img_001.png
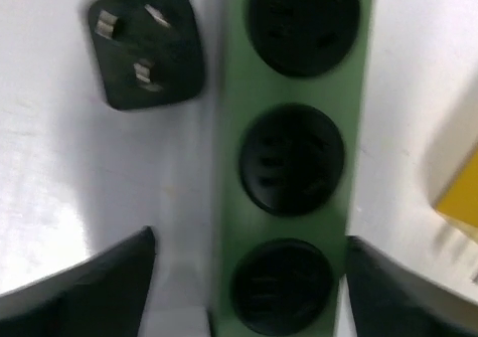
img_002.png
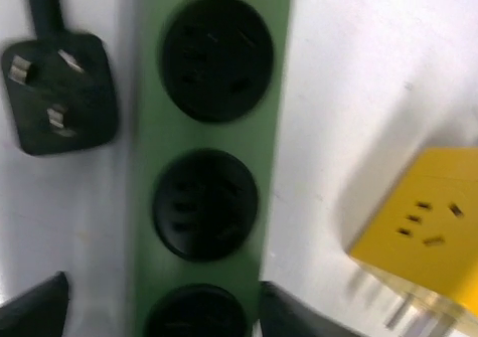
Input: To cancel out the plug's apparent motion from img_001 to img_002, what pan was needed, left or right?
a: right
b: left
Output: b
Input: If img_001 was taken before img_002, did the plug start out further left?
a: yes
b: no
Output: b
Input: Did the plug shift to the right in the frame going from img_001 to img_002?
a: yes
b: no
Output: b
